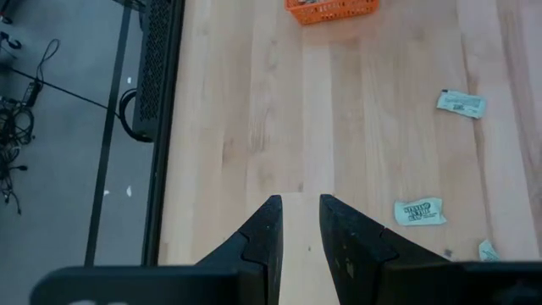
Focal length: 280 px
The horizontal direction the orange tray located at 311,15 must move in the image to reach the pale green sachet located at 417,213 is right.
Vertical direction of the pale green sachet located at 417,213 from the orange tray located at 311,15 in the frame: down
